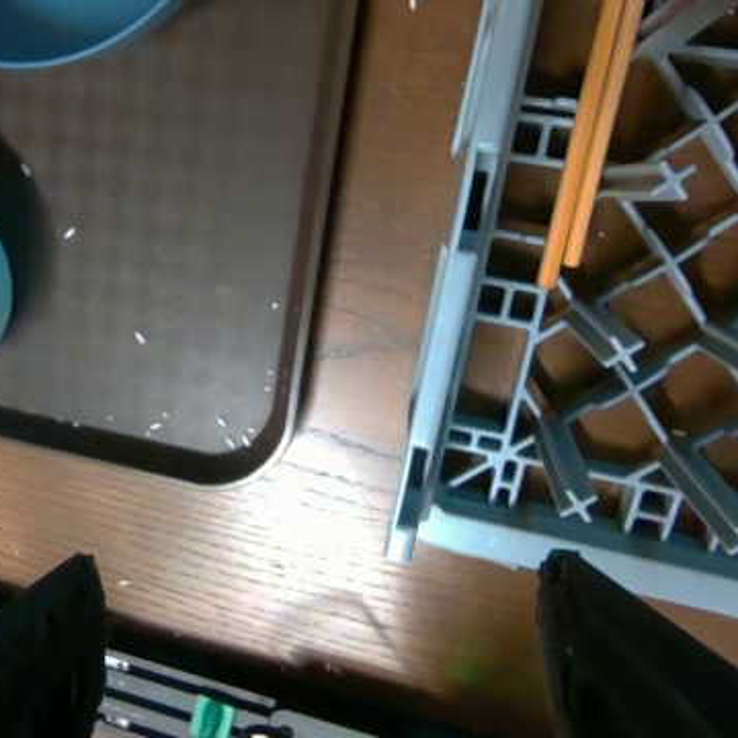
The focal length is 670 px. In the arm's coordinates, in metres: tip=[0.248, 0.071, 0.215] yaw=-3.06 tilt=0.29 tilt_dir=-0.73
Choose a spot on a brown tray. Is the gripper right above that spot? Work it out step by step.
Brown tray: pixel (138, 156)
Spot straight below the gripper: (406, 335)
Offset right in the picture ≈ -0.129 m
Offset up in the picture ≈ 0.082 m
Picture right, in the arm's axes = (cos(yaw), sin(yaw)) = (cos(-3.06), sin(-3.06)) = (-0.997, -0.082)
Picture up, in the arm's axes = (-sin(yaw), cos(yaw)) = (0.082, -0.997)
Move = offset right · picture right + offset up · picture up = -0.129 · (-0.997, -0.082) + 0.082 · (0.082, -0.997) = (0.135, -0.071) m
New position = tip + move = (0.248, 0.071) + (0.135, -0.071) = (0.383, 0.000) m
Distance to move = √(0.135² + (-0.071)²) = 0.153 m
Lined up (within 0.02 m)? 0.153 ≥ 0.02, so no
